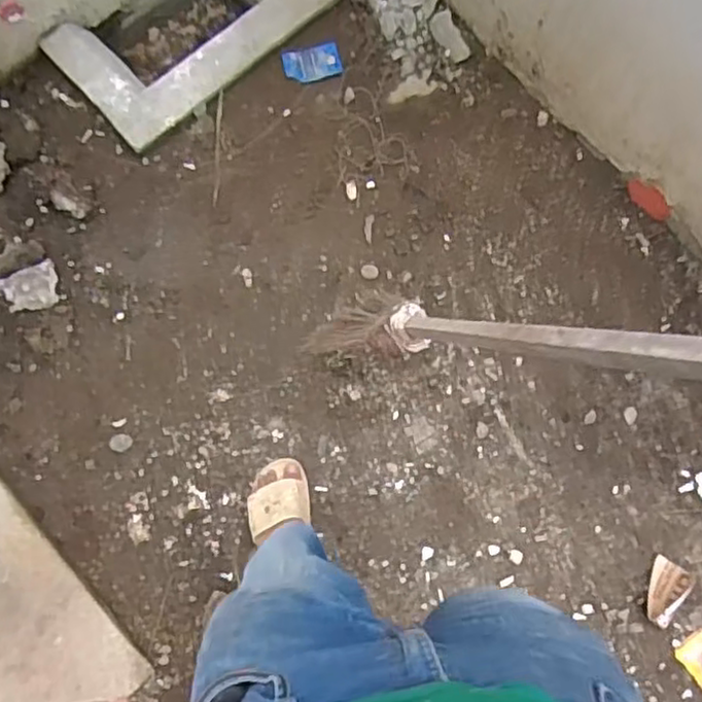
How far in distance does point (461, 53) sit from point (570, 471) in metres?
0.93

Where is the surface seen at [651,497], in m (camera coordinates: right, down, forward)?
(0.600, 0.293, 1.414)

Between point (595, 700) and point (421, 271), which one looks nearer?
point (595, 700)

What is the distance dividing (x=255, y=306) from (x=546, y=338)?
910 mm

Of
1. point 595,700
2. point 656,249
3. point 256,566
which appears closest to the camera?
point 595,700

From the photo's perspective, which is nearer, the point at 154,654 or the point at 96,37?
the point at 154,654

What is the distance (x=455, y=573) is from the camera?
136.9 cm

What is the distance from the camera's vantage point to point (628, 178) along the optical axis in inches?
59.84

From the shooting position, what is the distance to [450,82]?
1.54 meters

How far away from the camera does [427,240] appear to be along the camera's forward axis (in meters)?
1.49

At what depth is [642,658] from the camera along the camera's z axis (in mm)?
1355

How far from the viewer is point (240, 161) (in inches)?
59.47

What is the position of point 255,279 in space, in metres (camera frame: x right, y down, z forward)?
(-0.198, -0.149, 1.473)

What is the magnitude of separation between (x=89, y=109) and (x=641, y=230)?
1.20 m

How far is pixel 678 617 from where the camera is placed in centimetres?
135.4

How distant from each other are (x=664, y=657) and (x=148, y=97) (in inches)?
59.76

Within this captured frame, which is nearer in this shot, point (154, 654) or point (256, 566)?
point (256, 566)

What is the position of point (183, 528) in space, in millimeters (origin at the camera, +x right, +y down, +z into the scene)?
(-326, 346, 1379)

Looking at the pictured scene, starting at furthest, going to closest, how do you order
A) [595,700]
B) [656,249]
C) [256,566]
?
[656,249], [256,566], [595,700]

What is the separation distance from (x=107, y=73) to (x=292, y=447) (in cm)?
86.5

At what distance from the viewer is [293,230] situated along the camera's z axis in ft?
4.89

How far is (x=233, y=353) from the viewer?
1451 mm

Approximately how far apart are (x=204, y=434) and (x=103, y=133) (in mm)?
675
